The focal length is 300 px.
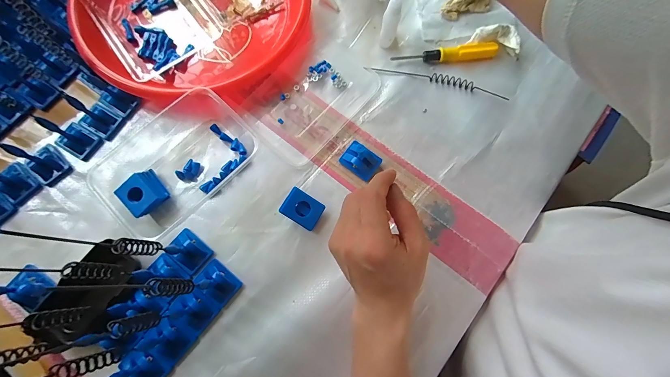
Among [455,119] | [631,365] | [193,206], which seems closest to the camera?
[631,365]

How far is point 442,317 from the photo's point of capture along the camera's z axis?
13.27 inches

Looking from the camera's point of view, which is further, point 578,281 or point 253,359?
point 253,359

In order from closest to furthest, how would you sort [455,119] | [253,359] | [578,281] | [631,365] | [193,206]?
[631,365]
[578,281]
[253,359]
[193,206]
[455,119]

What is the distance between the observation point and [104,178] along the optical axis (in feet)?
1.197

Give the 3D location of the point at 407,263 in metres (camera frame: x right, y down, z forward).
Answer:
(0.060, 0.062, 0.252)

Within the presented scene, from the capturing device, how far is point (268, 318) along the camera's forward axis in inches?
12.78

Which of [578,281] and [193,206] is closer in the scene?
[578,281]

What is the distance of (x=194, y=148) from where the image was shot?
0.376 meters

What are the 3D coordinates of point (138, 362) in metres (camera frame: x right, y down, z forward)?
(-0.194, 0.171, 0.299)

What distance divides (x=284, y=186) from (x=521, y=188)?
29.1cm

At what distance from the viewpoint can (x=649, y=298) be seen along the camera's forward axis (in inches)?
7.07

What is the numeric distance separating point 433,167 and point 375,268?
0.186 m

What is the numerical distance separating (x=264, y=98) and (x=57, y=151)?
25.6cm

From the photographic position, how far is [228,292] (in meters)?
0.329

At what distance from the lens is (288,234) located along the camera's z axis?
35.1 cm

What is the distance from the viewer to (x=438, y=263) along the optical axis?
13.68 inches

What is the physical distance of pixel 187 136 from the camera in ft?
1.246

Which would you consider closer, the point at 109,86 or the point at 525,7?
the point at 525,7

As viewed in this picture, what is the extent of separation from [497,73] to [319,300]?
1.240ft

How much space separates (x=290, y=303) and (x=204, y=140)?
223mm

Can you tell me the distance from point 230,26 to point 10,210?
13.68 inches

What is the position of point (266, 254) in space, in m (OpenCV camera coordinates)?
(-0.077, 0.075, 0.343)
